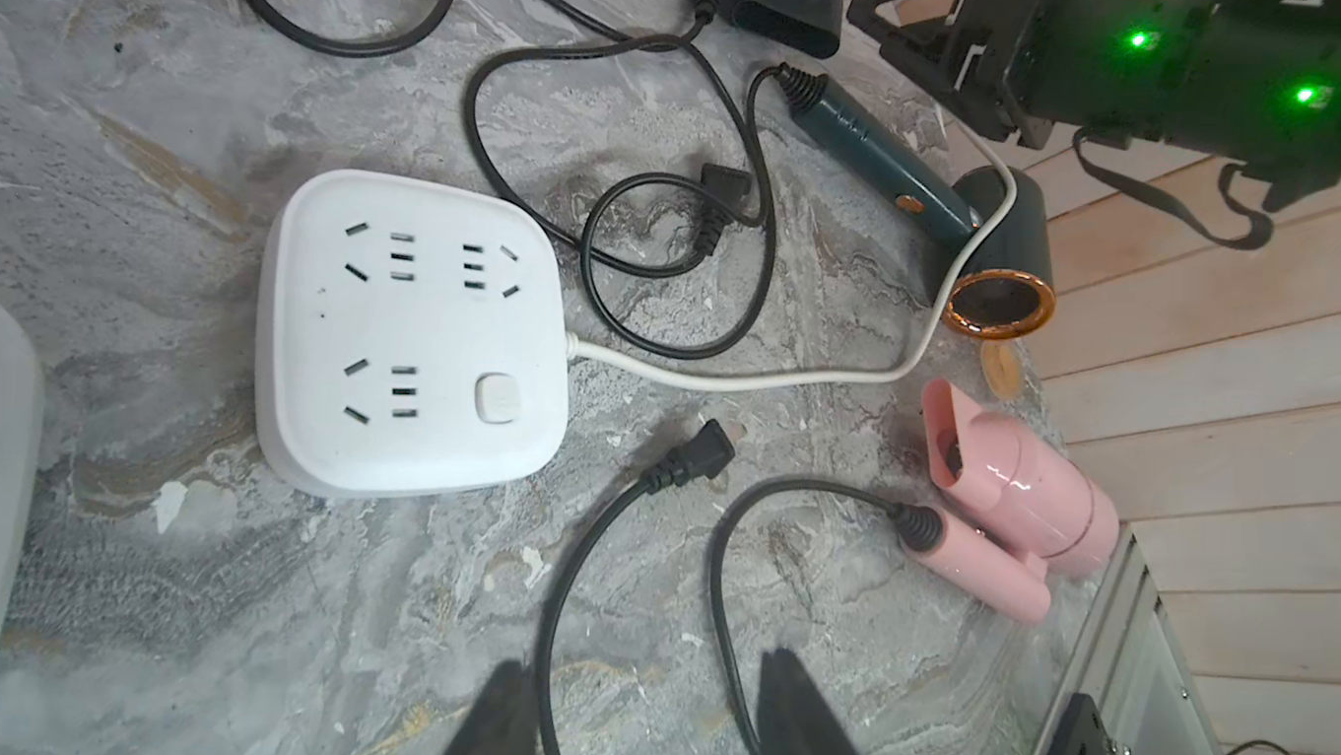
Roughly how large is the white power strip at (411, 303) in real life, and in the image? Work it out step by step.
Physical size ≈ 9.6 cm
Opposite edges: (411, 178), (411, 495)
Size in pixels = 495 − 178 = 317 px
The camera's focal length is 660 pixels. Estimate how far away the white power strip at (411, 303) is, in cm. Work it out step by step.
Depth = focal length × physical size / size in pixels = 660 × 9.6 / 317 = 20.0 cm
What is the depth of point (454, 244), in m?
0.227
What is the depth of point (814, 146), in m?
0.451
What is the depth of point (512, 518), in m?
0.246
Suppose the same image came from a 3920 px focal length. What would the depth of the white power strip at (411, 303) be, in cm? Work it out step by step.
Depth = focal length × physical size / size in pixels = 3920 × 9.6 / 317 = 118.7 cm
